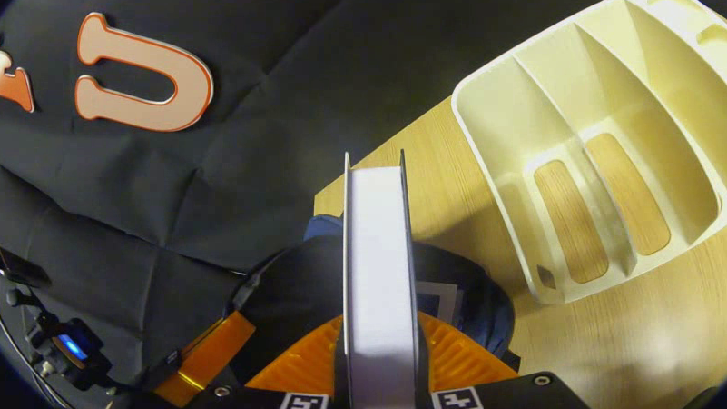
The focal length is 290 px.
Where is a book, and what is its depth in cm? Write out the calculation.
Position in the image: (378, 284)
Edge pixels: (342, 299), (416, 296)
Size in pixels = sqrt((416 - 342)^2 + (299 - 296)^2) = 74 px
True size ≈ 3.3 cm
Distance from the camera = focal length * true size / size in pixels = 290 * 3.3 / 74 = 12.9 cm
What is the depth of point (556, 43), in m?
0.212
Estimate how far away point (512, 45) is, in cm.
44.1
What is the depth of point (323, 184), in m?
0.793
